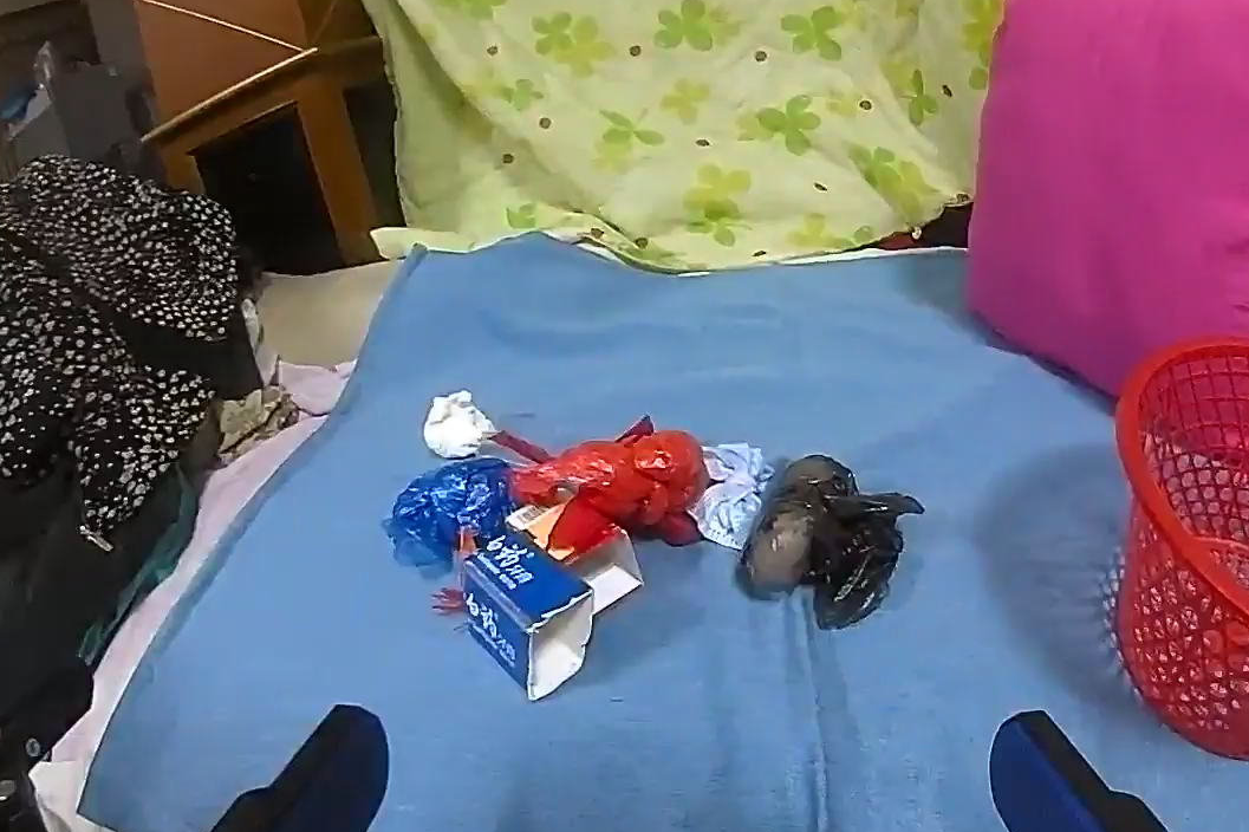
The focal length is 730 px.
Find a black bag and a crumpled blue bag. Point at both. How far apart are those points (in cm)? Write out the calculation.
Black bag: pixel (826, 540), depth ≈ 39.9 cm
Crumpled blue bag: pixel (448, 507), depth ≈ 50.4 cm
Offset in the image plane ≈ 24.8 cm
Depth offset = 50.4 - 39.9 = 10.5 cm
Total distance = √(offset in the image plane² + depth offset²) = √(24.8² + 10.5²) = 26.9 cm
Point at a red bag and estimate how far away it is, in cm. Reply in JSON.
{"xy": [625, 481], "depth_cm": 43.9}
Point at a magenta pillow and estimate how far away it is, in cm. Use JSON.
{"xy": [1169, 162], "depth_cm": 37.8}
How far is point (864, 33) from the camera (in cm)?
91.4
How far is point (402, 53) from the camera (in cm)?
101.3
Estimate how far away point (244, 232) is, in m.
1.077
